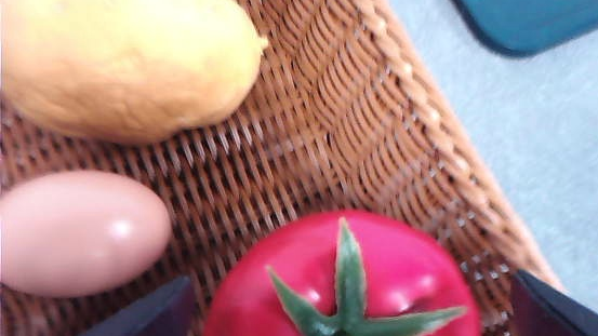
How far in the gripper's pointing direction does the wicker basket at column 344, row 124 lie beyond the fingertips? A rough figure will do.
4 inches

